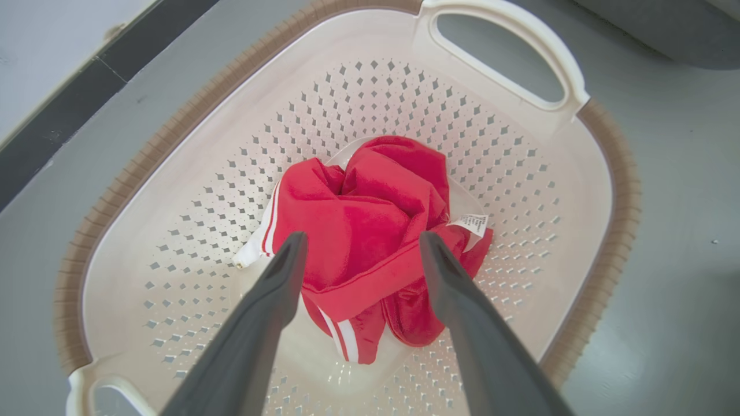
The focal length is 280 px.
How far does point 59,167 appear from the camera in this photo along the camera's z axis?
1.012 ft

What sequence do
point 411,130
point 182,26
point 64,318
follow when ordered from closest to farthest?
point 64,318 < point 411,130 < point 182,26

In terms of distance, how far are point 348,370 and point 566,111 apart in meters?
0.259

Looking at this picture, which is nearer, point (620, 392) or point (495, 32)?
point (620, 392)

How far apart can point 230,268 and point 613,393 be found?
0.395 m

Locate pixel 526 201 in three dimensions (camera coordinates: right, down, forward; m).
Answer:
(0.106, 0.001, 0.189)

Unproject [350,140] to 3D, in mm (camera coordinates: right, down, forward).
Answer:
(-20, -60, 285)

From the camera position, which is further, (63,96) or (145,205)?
(63,96)

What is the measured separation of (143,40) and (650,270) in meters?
0.652

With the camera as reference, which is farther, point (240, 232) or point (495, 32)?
point (495, 32)

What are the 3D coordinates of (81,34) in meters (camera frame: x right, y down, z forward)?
(-0.313, -0.180, 0.279)

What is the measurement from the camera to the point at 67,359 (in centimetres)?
13.5

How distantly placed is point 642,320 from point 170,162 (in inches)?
17.60

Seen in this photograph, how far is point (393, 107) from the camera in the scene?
8.91 inches

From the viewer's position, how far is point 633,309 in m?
0.279

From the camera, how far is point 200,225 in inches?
8.88

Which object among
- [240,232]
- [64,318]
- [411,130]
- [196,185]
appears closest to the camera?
[64,318]

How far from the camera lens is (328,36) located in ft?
0.607

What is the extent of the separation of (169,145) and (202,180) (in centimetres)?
4.1

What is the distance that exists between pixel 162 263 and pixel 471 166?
250mm

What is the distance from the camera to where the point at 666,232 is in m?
0.305

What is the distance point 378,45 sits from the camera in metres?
0.187

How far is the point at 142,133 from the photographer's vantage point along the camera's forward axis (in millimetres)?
323
